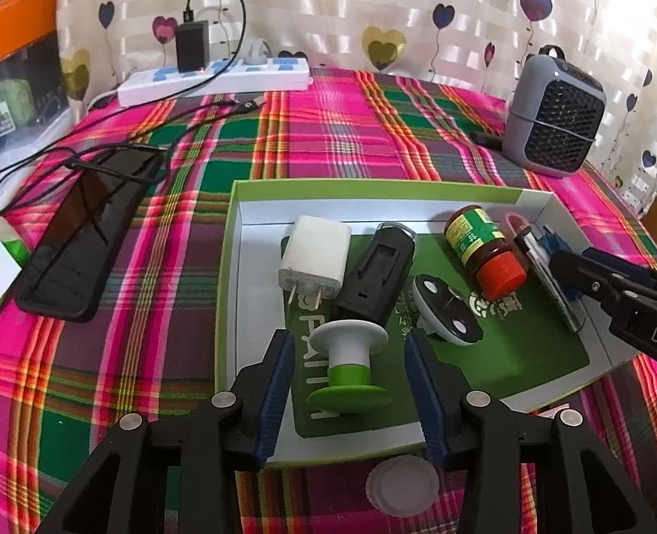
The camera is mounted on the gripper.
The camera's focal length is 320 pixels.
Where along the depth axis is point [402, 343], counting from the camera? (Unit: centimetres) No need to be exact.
16
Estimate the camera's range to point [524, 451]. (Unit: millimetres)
61
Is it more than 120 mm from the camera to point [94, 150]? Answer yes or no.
Yes.
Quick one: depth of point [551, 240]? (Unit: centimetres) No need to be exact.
19
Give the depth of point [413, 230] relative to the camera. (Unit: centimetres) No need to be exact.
21
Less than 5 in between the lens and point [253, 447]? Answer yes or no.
Yes.
